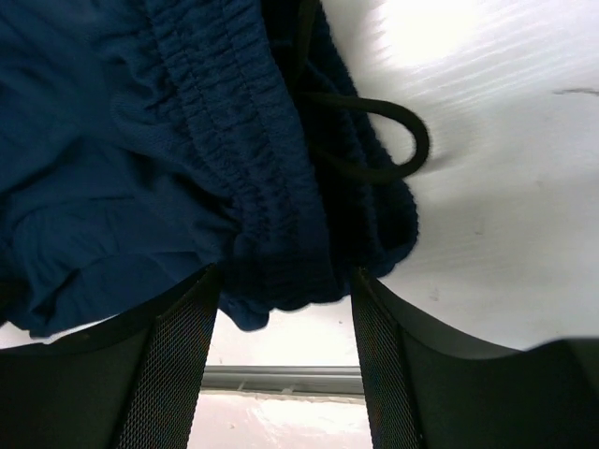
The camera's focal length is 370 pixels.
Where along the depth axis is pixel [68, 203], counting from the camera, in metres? That's 0.262 metres.
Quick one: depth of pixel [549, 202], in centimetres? 15.5 centimetres.
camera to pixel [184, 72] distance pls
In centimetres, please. Estimated at 13.6 centimetres.
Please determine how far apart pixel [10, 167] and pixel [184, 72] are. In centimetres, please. I'd say 18.8 centimetres.
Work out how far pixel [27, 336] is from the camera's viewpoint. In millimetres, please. 479 millimetres.
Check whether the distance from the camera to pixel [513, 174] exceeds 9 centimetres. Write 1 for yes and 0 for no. 1
